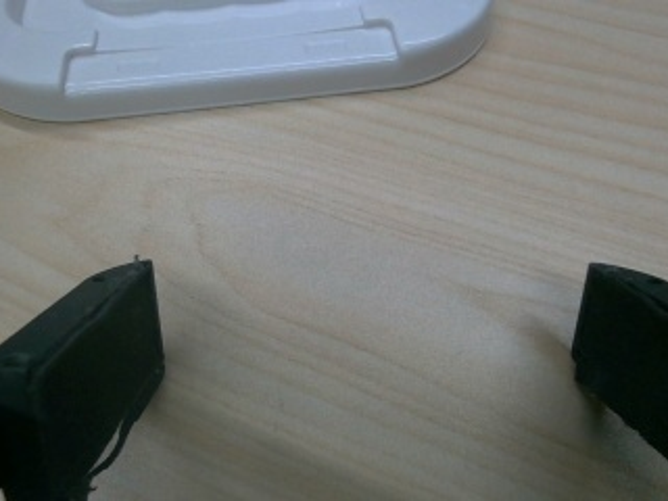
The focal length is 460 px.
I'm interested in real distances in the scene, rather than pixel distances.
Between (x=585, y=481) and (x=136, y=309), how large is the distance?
8.9 centimetres

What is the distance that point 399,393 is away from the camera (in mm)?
95

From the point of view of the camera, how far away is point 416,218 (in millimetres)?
115

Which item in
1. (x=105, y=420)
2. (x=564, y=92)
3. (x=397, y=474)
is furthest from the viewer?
(x=564, y=92)

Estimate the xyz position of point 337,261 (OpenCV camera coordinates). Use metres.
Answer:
(0.001, 0.003, 0.109)

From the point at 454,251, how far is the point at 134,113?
96mm

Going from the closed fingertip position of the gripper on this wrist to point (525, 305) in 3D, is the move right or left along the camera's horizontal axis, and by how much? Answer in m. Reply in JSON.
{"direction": "right", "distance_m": 0.037}

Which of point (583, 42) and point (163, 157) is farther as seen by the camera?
point (583, 42)

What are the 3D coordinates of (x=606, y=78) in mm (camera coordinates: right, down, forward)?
(83, -53, 139)

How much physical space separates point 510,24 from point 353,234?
0.318ft

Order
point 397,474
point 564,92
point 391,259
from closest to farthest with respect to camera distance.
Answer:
point 397,474
point 391,259
point 564,92

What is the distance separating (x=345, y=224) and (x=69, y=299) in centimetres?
6.5

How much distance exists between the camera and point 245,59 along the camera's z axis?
127 millimetres

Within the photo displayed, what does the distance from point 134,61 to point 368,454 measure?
11.9 cm

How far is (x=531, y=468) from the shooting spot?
0.088 m

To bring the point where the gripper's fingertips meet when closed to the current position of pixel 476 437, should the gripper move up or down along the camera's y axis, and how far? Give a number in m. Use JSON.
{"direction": "down", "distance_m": 0.031}

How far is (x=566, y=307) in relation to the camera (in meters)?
0.104

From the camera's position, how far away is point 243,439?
90 millimetres

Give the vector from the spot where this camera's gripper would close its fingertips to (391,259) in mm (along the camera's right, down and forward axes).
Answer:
(7, -4, -3)

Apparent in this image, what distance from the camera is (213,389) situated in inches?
3.73

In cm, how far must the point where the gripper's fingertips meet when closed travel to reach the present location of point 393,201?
2.1

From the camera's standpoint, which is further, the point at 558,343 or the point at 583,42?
the point at 583,42

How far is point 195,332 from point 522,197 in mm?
88

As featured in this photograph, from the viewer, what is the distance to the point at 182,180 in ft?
0.392

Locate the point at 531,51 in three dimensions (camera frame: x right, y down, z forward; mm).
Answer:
(63, -63, 144)

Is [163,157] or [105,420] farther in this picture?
[163,157]

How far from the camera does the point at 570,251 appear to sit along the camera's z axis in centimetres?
11.1
